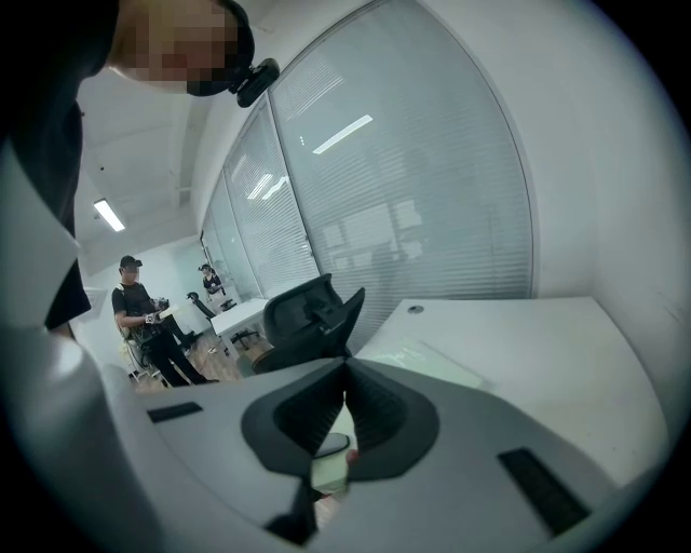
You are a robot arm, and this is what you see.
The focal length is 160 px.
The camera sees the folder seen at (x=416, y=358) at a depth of 36 cm.
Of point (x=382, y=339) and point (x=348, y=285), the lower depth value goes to point (x=382, y=339).
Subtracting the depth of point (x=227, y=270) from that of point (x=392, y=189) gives -170 cm.
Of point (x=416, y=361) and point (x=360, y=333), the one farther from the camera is point (x=360, y=333).
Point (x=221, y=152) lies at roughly 131 cm from the camera.
